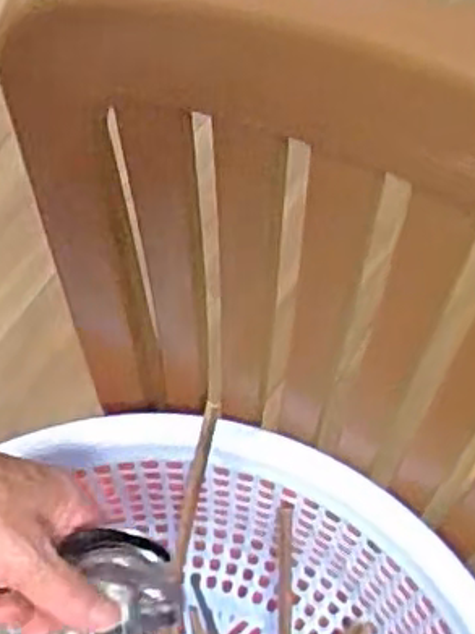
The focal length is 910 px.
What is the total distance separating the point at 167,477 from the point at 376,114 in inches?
12.26

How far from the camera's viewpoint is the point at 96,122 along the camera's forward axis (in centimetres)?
39.6

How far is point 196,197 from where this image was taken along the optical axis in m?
0.432

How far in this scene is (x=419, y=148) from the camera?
335 mm

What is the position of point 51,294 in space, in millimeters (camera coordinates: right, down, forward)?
(-264, -35, 1315)

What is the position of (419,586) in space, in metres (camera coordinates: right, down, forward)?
(0.105, 0.154, 0.534)

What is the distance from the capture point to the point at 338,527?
0.569m

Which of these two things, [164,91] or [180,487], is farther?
[180,487]

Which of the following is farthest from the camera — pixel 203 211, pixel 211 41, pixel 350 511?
pixel 350 511

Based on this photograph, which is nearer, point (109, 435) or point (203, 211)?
point (203, 211)

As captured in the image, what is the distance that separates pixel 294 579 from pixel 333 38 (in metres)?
0.435

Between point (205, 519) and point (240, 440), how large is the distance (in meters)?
0.099

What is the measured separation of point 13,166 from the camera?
136.5 cm

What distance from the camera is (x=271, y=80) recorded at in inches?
13.45

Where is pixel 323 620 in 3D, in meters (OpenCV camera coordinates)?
(0.060, 0.207, 0.640)

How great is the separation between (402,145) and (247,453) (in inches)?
10.61

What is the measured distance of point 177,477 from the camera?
1.883ft

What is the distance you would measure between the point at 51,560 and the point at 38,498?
0.028 meters

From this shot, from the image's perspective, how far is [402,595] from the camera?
567 mm

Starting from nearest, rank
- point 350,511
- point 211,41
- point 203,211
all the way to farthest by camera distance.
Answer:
point 211,41, point 203,211, point 350,511

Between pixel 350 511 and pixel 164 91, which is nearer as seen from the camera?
pixel 164 91

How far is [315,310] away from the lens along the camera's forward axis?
48.7 centimetres

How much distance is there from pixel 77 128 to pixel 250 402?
243 mm
